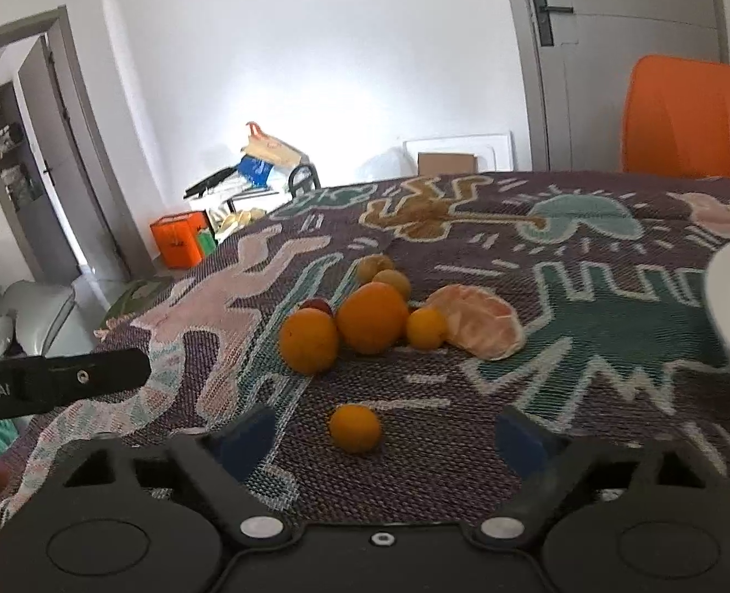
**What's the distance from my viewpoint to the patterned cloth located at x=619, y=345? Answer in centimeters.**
19.7 centimeters

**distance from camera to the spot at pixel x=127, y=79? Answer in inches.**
80.7 inches

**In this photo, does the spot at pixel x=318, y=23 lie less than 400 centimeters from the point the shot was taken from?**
yes

